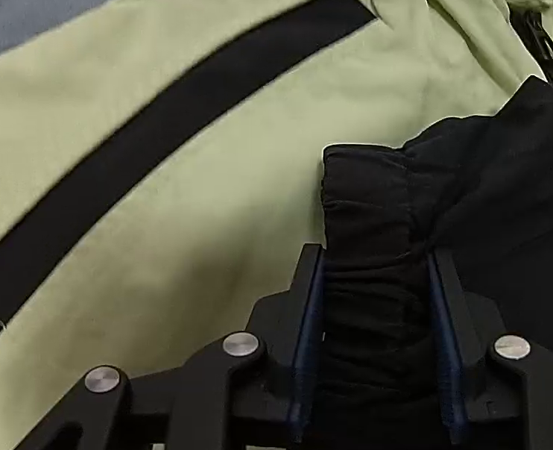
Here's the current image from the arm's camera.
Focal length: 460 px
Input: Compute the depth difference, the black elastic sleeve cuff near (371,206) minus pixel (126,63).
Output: -1.2 inches
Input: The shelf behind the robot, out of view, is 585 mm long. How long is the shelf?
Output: 585 mm
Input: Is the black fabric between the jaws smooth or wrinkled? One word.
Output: Wrinkled
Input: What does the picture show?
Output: A gripper's two black jaws are around a gathered black cuff, with light green fabric crossed by a black stripe beside it.
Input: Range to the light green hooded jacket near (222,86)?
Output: 6.1 inches
